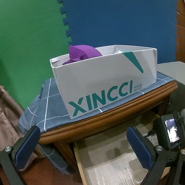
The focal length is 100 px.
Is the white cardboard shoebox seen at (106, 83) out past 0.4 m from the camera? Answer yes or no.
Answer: no
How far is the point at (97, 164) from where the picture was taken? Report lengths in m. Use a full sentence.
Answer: The camera sees the point at (97, 164) at a depth of 0.304 m.
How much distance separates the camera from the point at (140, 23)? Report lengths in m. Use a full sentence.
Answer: Relative to the camera, the point at (140, 23) sits at a depth of 0.537 m.
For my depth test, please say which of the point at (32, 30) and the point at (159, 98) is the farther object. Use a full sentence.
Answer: Of the point at (32, 30) and the point at (159, 98), the camera is farther from the point at (32, 30).
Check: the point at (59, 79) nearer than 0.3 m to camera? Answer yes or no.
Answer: yes
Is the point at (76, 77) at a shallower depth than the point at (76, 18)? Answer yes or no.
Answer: yes
